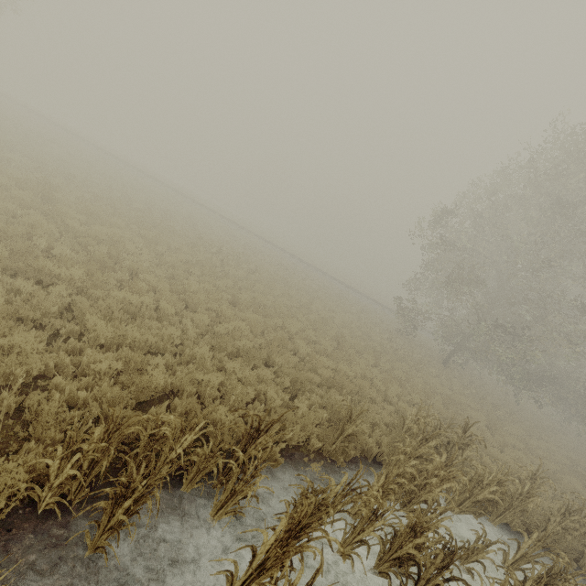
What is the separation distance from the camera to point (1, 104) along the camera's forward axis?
2828cm

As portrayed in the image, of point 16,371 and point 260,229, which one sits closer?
point 16,371

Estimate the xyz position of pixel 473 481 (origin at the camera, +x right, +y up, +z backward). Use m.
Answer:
(4.60, -4.78, -7.45)

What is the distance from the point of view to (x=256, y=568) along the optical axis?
3.58m

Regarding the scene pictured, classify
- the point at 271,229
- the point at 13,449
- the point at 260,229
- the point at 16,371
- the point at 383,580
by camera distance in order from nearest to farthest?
the point at 13,449
the point at 16,371
the point at 383,580
the point at 260,229
the point at 271,229

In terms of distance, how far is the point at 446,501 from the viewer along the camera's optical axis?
783 cm

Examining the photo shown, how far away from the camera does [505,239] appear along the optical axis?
1769 cm

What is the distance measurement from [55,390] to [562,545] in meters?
12.8

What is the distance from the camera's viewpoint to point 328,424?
7473 millimetres

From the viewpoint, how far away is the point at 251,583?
3537 mm

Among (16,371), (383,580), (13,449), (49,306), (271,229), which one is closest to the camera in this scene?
(13,449)

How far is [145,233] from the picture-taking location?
14.0 m

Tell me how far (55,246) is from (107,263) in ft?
4.67

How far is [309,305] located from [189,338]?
34.4 ft

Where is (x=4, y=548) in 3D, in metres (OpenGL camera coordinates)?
(-3.09, -2.73, -3.14)

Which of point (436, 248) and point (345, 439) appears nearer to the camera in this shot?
point (345, 439)

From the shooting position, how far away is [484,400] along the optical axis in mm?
18234

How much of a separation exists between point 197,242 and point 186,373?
13.0m

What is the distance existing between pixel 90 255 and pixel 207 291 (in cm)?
403

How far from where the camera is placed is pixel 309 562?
4.81 m

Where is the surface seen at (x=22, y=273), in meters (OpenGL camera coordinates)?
(-6.70, 0.49, -7.26)

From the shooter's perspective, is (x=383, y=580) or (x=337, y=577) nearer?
(x=337, y=577)

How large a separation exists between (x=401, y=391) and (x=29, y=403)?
12889 mm
